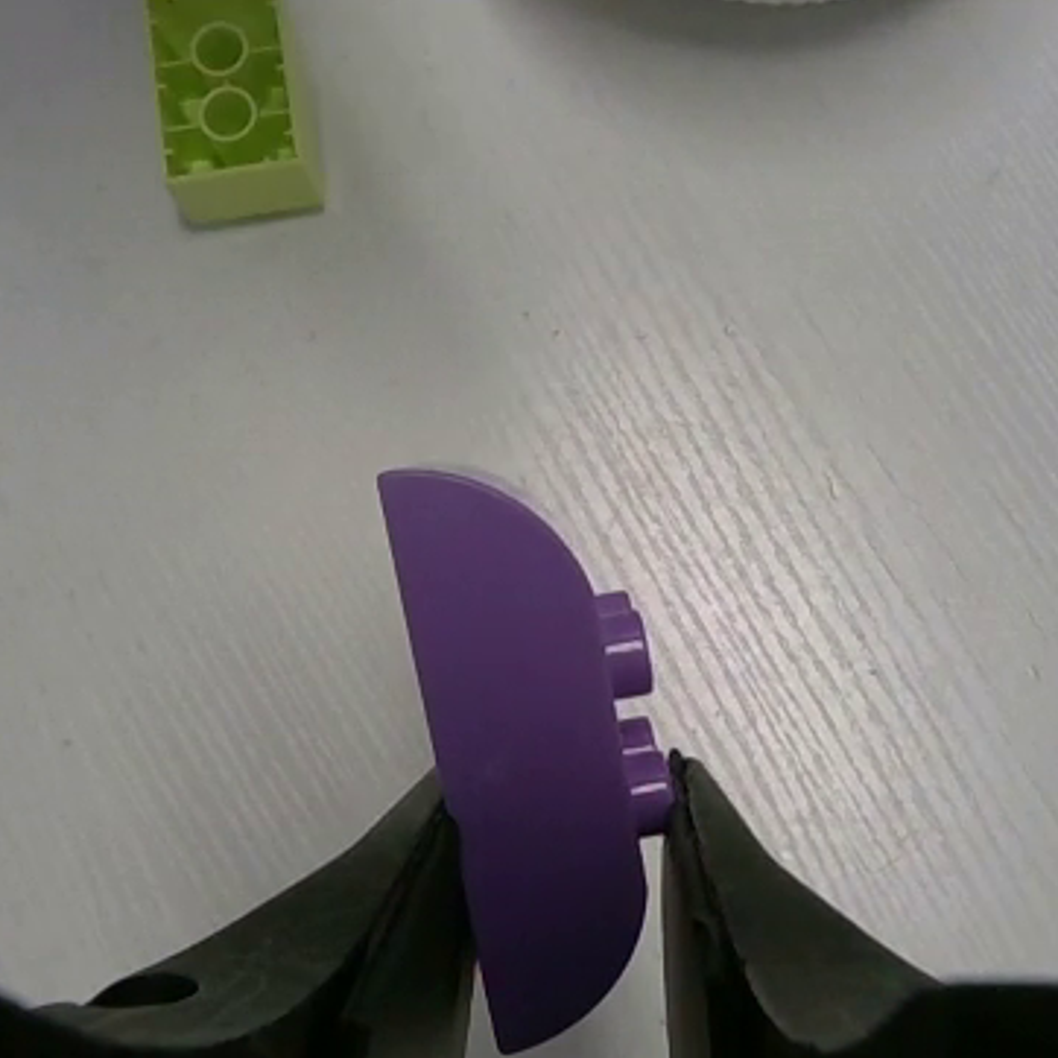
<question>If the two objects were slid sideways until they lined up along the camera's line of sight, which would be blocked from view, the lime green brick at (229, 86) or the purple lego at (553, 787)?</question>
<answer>the lime green brick</answer>
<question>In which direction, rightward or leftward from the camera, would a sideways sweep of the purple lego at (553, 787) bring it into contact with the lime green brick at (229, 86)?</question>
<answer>leftward</answer>
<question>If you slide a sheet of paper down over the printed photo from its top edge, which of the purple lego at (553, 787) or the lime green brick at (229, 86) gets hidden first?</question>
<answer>the lime green brick</answer>
